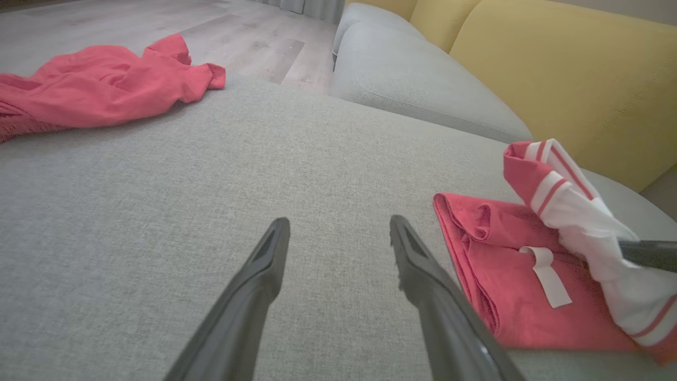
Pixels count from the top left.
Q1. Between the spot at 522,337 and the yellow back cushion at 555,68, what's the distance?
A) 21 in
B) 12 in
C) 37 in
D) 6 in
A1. C)

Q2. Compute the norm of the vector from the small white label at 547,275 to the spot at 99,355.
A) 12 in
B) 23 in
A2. A)

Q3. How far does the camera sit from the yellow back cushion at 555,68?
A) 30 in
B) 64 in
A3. A)

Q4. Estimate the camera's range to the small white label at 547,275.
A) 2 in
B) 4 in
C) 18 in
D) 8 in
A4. D)

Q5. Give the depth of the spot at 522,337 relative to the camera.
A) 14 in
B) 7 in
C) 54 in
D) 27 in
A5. B)

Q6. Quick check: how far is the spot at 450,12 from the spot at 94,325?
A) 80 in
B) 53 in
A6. A)

